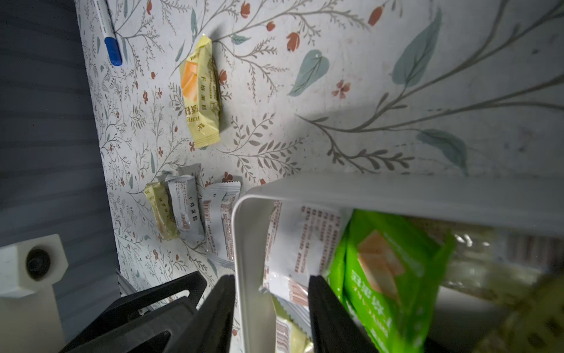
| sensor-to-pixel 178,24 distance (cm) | 22 |
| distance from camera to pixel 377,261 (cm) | 9 |
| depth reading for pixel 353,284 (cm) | 12 |
